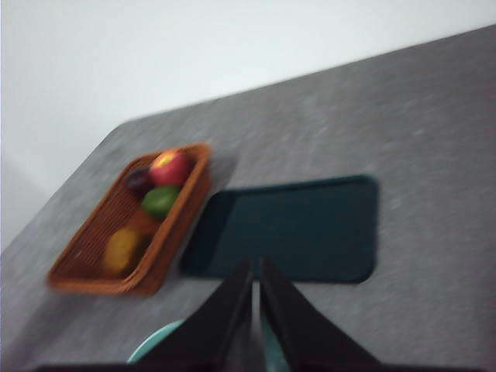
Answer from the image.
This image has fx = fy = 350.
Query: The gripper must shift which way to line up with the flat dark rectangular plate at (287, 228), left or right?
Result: right
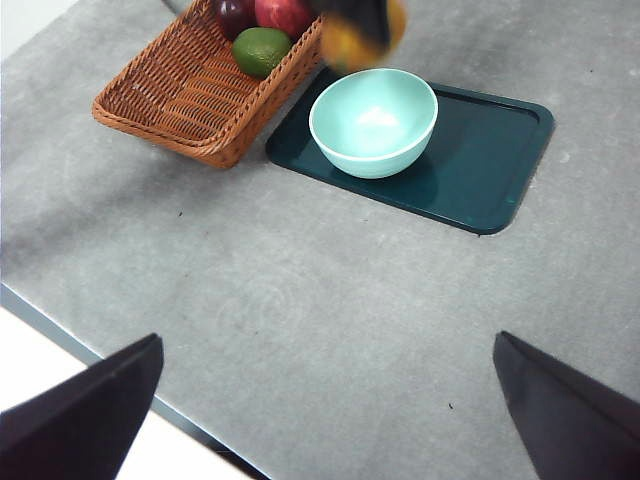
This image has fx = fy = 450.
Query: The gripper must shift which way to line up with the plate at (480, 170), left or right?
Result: right
